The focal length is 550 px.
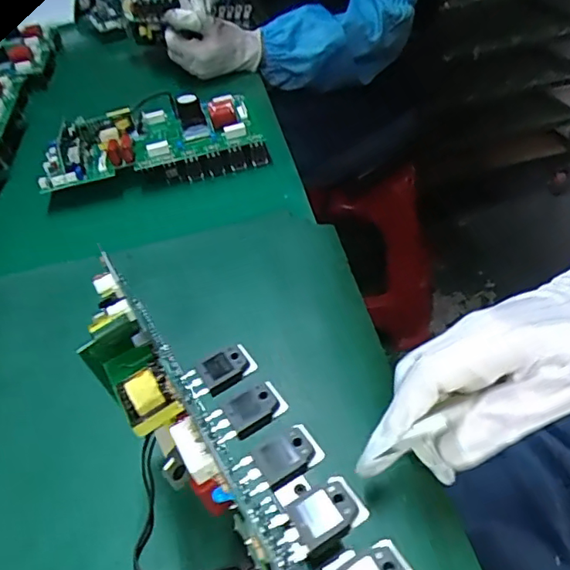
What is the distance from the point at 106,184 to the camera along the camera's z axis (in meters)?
0.542

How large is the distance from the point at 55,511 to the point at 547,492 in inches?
11.68

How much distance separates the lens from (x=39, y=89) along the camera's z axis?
2.684 ft

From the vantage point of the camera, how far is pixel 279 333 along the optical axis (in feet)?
1.257

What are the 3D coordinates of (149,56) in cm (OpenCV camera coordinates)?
(-22.0, -37.1, 89.5)

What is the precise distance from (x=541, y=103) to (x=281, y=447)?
1621 mm

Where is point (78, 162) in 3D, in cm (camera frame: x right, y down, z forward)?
(-20.4, -12.1, 54.3)

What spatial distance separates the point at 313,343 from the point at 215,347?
68 millimetres

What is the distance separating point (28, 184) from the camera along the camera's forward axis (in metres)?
0.557

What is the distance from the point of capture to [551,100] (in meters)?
1.526

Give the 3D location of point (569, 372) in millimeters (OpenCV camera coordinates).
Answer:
(133, 41, 257)

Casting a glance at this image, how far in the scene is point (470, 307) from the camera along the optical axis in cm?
135.4

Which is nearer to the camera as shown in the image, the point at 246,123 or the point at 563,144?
the point at 246,123

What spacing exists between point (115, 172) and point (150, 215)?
55 mm

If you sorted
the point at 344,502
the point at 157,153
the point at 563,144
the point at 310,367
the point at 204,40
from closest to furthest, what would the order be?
the point at 344,502 → the point at 310,367 → the point at 157,153 → the point at 204,40 → the point at 563,144

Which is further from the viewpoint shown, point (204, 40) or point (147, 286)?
point (204, 40)

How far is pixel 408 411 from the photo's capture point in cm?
26.5

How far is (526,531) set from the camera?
343 mm

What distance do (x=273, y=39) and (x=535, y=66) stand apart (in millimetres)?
1030

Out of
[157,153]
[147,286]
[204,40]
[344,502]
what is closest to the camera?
[344,502]

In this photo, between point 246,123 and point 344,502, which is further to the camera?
point 246,123

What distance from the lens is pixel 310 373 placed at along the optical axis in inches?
13.83

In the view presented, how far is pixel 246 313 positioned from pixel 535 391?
0.206 m
